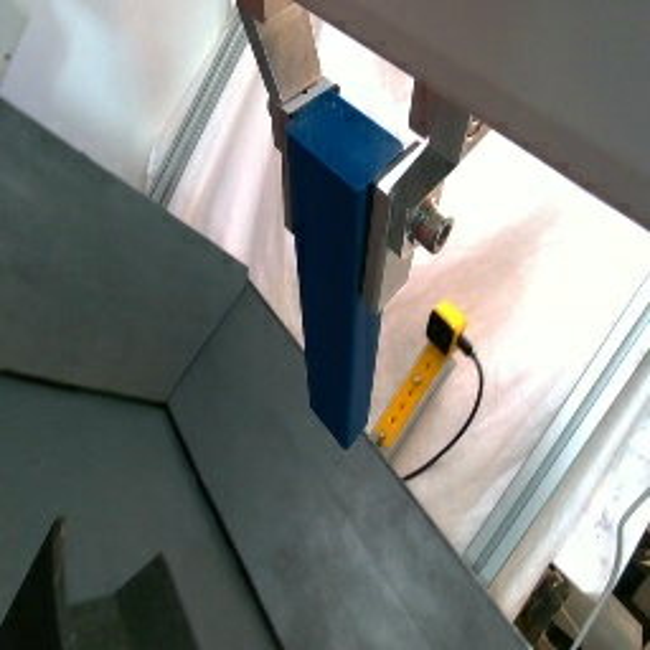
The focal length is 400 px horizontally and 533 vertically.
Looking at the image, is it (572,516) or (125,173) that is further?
(125,173)

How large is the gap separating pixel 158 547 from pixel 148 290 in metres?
0.257

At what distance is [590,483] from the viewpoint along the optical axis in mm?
477

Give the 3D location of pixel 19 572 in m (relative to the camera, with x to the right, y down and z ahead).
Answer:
(-0.215, 0.133, 0.285)

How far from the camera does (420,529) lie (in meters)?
0.468

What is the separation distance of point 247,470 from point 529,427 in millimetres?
373

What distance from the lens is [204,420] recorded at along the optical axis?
1.749ft

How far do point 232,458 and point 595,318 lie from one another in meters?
0.492

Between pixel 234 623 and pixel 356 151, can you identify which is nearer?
pixel 356 151

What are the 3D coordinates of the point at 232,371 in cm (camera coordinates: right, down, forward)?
(-12.4, 4.8, 58.4)

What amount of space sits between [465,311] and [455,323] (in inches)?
3.15

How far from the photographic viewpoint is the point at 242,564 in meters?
0.435

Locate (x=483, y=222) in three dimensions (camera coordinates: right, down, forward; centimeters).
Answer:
(25.4, -12.1, 60.4)

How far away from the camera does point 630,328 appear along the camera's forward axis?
0.477 meters

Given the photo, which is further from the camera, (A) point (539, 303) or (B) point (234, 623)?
(A) point (539, 303)

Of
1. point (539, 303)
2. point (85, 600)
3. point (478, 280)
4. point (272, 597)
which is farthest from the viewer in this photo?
point (478, 280)

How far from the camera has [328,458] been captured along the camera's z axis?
1.686 feet

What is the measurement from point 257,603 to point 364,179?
40.9 centimetres

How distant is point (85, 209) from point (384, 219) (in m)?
0.471

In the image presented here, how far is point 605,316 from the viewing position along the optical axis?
51.3cm

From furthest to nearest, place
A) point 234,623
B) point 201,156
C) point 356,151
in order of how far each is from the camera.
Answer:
point 201,156 > point 234,623 > point 356,151

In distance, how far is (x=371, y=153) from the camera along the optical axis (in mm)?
117

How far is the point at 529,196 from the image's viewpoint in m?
0.584
